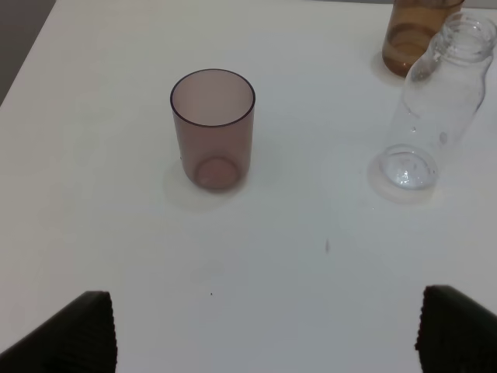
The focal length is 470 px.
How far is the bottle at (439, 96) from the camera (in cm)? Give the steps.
Physical size: about 16.0 cm
Edges: (392, 182), (484, 18)
Apparent size = sqrt((484 - 392)^2 + (182 - 18)^2) = 188 px
Depth = focal length * physical size / apparent size = 470 * 16.0 / 188 = 40.0 cm
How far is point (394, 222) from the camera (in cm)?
42.2
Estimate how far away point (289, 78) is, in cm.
54.4
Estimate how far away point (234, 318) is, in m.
0.363
